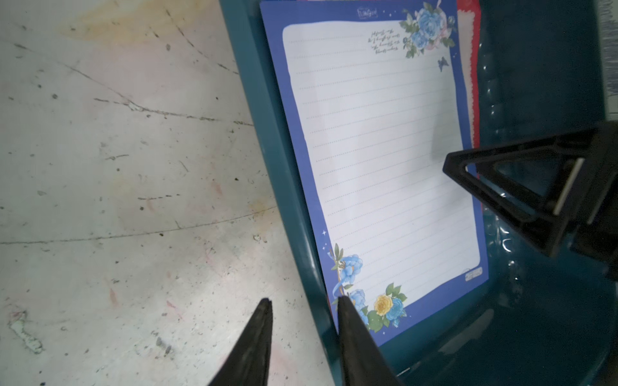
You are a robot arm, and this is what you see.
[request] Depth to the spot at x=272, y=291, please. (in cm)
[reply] 15.3 cm
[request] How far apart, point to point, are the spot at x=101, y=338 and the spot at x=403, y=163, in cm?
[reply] 22.4 cm
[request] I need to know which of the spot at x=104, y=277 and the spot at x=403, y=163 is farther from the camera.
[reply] the spot at x=403, y=163
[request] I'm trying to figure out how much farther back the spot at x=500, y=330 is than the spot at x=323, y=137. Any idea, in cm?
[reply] 4.6 cm
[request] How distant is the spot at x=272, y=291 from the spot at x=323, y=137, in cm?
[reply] 10.8 cm
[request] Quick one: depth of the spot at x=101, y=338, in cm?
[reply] 12.2 cm
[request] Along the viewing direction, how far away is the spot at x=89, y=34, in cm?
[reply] 11.5 cm
